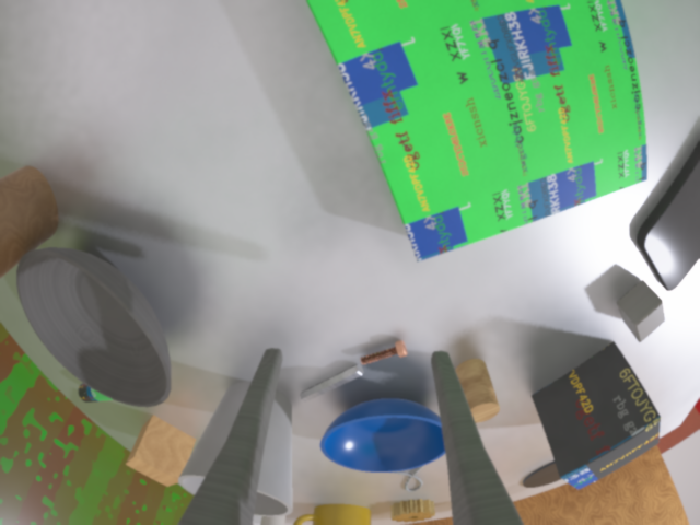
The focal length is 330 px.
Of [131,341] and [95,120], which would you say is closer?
[95,120]

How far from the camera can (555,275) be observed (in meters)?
0.16

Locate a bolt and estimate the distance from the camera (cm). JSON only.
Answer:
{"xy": [386, 352], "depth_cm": 18.2}

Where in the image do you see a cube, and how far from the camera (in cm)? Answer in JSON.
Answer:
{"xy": [641, 311], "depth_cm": 14.6}

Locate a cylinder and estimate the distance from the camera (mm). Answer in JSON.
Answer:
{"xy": [478, 389], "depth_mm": 172}

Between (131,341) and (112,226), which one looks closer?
(112,226)

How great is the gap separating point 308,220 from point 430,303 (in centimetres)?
7.7

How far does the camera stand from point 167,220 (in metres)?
0.15

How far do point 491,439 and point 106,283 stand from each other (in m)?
0.32

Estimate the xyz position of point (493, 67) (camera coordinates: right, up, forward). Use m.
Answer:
(0.048, 0.066, 0.090)

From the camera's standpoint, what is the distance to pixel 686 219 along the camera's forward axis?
0.12 metres

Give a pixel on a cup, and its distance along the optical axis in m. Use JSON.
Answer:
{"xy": [272, 456], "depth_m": 0.168}

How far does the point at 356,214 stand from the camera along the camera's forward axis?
0.14 meters

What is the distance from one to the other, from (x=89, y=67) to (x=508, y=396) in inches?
13.27

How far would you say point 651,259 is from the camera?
140 mm

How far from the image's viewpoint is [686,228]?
12.7 cm

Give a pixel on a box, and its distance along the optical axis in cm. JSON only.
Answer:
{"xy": [597, 418], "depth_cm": 16.0}

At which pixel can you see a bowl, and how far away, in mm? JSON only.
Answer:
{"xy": [384, 436], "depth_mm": 236}

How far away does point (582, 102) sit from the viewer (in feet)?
0.30

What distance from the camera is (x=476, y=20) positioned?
81mm

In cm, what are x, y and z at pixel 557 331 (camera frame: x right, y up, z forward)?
(13.4, -4.5, 18.0)

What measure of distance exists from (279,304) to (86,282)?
0.14 m

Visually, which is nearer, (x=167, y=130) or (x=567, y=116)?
(x=567, y=116)
